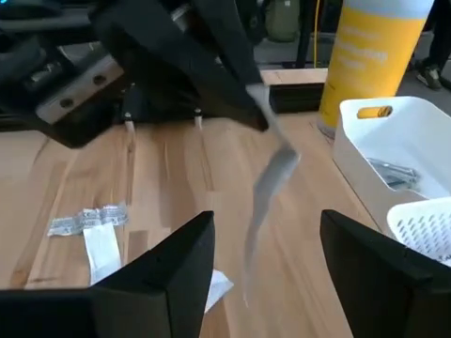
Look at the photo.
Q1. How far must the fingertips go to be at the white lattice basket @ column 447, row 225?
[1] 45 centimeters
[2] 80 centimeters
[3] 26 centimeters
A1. [3]

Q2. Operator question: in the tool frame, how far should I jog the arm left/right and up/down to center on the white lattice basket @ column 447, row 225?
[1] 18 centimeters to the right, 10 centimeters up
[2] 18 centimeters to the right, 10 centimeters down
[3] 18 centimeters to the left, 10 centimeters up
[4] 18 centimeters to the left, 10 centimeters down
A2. [2]

